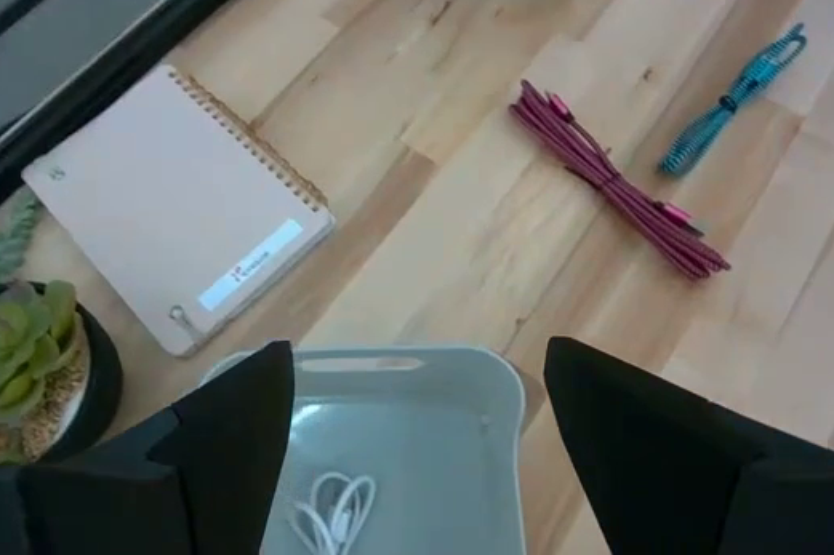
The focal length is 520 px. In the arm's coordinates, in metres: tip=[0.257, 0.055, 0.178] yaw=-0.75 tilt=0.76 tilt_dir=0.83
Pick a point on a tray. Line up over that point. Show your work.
Tray: at (407, 413)
Where the gripper would land: (396, 444)
Gap right in the picture ~ 0.006 m
Gap up in the picture ~ 0.017 m
Picture right, in the arm's axes = (cos(yaw), sin(yaw)) = (cos(-0.75), sin(-0.75)) = (0.732, -0.682)
Picture up, in the arm's axes = (-sin(yaw), cos(yaw)) = (0.682, 0.732)
Move = gap right * picture right + gap up * picture up = 0.006 * (0.732, -0.682) + 0.017 * (0.682, 0.732) = (0.016, 0.008) m
Target = tip + move = (0.257, 0.055) + (0.016, 0.008) = (0.273, 0.063) m
Length of the move = sqrt(0.016**2 + 0.008**2) = 0.018 m
Lined up to begin with (within 0.02 m)? 0.018 < 0.02, so yes
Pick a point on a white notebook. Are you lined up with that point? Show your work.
White notebook: at (191, 213)
Where the gripper would land: (396, 444)
Gap right in the picture ~ -0.131 m
Gap up in the picture ~ 0.145 m
Picture right, in the arm's axes = (cos(yaw), sin(yaw)) = (cos(-0.75), sin(-0.75)) = (0.732, -0.682)
Picture up, in the arm's axes = (-sin(yaw), cos(yaw)) = (0.682, 0.732)
Move = gap right * picture right + gap up * picture up = -0.131 * (0.732, -0.682) + 0.145 * (0.682, 0.732) = (0.003, 0.195) m
Target = tip + move = (0.257, 0.055) + (0.003, 0.195) = (0.260, 0.250) m
Length of the move = sqrt(0.003**2 + 0.195**2) = 0.195 m
Lined up (within 0.02 m)? 0.195 >= 0.02, so no
